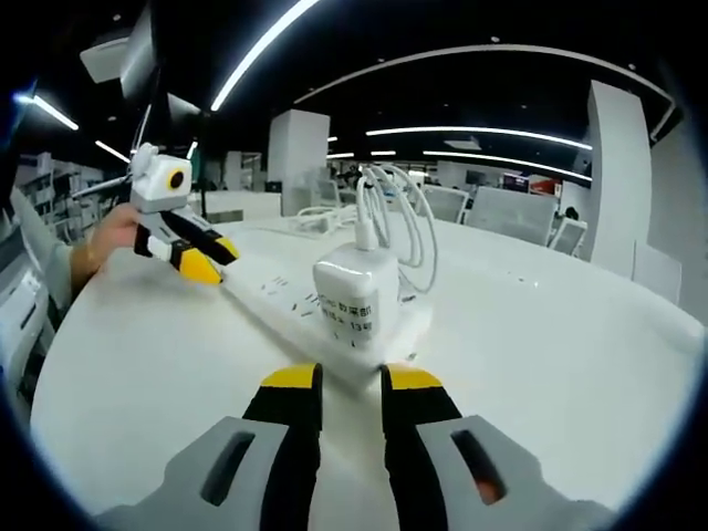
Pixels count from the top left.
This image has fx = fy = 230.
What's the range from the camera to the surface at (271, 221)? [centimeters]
~65.7 centimeters
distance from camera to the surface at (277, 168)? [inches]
~177.7 inches
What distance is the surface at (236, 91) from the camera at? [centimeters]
~301.3 centimeters
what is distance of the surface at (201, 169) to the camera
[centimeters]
~134.6 centimeters
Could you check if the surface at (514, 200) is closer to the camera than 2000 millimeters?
yep
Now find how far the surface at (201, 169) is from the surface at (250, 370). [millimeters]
~1764 millimeters
